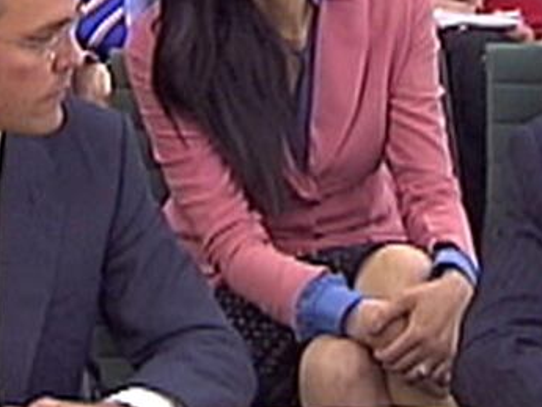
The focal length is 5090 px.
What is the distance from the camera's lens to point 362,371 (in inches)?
302

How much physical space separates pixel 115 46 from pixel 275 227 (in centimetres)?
118

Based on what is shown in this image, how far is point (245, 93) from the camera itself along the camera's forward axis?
8080 mm

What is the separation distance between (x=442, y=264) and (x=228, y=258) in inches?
13.3

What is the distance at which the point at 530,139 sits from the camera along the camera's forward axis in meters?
6.56

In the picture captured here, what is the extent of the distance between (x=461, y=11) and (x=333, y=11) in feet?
4.01

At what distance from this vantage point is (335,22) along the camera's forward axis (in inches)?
326

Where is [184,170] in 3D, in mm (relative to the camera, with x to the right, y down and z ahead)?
(-137, -52, 8074)

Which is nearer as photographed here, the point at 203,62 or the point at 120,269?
the point at 120,269

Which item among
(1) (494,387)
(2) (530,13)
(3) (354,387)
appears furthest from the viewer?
(2) (530,13)

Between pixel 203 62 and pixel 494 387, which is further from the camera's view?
pixel 203 62

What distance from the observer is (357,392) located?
25.1ft

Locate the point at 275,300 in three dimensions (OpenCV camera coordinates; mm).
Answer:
(7, 152, 7915)

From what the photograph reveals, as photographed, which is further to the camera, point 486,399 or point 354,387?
point 354,387

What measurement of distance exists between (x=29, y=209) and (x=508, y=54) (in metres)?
2.26

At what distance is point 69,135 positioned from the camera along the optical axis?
6.50 m

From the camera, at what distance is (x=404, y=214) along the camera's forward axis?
8416 mm

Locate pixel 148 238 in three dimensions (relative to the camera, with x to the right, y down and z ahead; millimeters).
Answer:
(-157, 44, 6531)

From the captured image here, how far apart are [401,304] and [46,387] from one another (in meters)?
1.25

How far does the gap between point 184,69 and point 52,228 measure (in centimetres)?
164

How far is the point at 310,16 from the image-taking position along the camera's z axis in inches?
327

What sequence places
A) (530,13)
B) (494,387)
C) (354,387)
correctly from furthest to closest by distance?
1. (530,13)
2. (354,387)
3. (494,387)

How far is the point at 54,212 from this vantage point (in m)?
6.39
